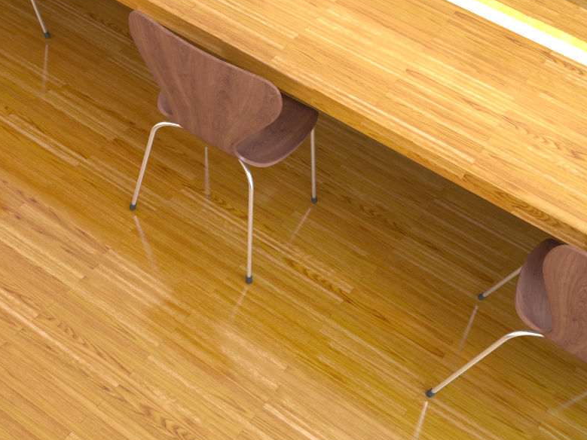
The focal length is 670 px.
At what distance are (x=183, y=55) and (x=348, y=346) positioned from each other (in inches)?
34.2

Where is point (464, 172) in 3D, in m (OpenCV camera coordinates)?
(0.35, -0.10, 1.38)

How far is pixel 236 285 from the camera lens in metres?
1.83

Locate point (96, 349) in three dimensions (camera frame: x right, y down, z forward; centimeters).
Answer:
(-49, 33, 165)

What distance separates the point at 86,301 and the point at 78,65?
924 millimetres

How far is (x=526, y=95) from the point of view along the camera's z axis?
5.09 ft

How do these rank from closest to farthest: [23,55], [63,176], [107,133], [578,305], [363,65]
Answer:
1. [578,305]
2. [363,65]
3. [63,176]
4. [107,133]
5. [23,55]

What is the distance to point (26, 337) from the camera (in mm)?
1646

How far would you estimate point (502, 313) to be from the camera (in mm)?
1913

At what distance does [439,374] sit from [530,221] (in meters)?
0.57

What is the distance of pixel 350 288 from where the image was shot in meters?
1.88

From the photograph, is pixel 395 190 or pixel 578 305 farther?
pixel 395 190

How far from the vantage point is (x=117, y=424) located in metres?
1.55

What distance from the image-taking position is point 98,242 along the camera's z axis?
72.6 inches

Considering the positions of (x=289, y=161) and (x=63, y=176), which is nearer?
(x=63, y=176)

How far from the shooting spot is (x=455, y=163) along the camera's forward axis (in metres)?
1.38

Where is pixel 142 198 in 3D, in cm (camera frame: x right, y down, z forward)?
(-44, -6, 196)

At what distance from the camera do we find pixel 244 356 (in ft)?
5.60

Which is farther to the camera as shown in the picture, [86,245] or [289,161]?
[289,161]

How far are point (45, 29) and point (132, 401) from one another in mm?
1377

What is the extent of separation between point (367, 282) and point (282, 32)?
74 centimetres

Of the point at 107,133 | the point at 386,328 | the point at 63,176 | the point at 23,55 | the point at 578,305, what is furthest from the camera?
the point at 23,55

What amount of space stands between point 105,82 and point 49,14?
41 centimetres
